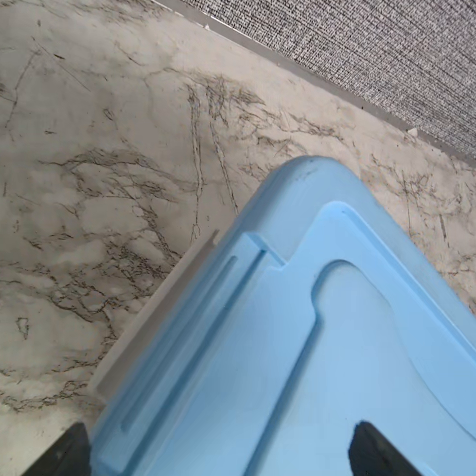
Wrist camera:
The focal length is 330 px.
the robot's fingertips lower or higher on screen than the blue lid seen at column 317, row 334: Lower.
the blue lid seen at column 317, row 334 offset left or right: Right 0.05 m.
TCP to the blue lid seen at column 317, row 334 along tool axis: 0.06 m.
